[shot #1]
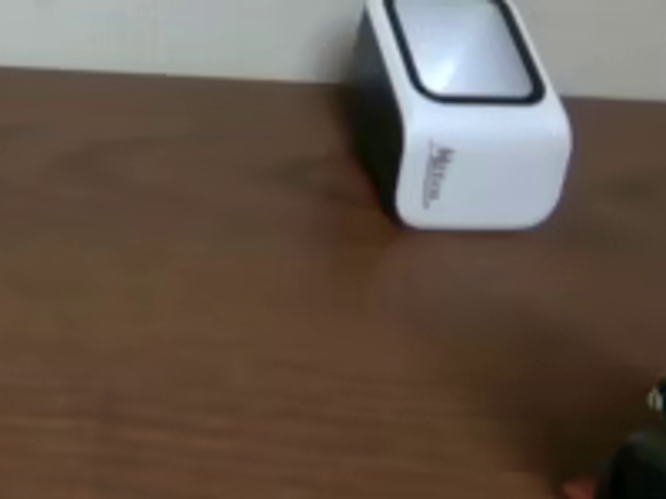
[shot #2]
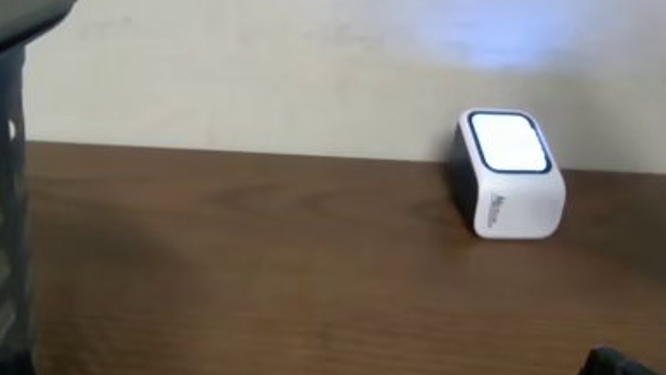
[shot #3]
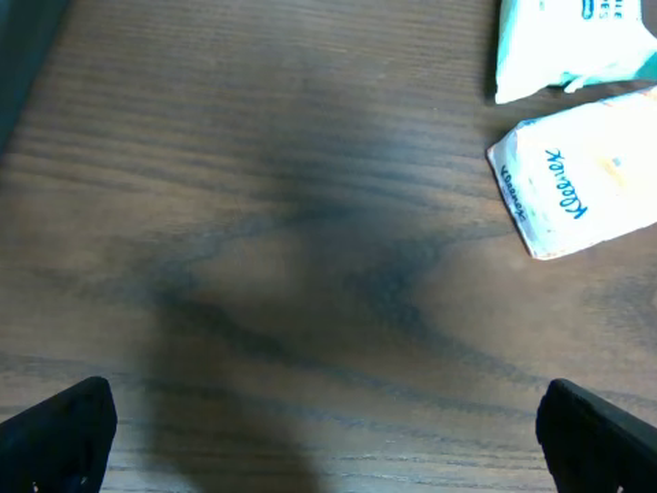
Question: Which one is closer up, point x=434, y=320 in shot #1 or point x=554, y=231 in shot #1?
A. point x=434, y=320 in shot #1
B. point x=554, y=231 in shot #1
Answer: A

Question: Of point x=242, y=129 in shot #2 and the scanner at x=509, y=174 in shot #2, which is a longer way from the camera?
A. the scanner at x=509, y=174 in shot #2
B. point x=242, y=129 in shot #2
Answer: B

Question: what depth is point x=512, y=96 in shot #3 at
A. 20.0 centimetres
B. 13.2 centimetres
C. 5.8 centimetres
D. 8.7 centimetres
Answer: A

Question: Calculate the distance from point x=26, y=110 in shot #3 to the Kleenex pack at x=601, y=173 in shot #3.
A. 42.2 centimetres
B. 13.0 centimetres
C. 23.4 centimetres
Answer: C

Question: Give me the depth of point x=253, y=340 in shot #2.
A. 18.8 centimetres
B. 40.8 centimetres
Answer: B

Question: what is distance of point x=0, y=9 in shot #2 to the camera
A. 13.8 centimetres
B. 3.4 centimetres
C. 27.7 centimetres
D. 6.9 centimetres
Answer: A

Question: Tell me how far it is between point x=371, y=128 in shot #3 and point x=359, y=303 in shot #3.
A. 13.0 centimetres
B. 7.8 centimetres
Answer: B

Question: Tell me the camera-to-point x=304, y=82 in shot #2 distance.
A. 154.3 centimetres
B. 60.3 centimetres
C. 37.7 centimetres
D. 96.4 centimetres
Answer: B

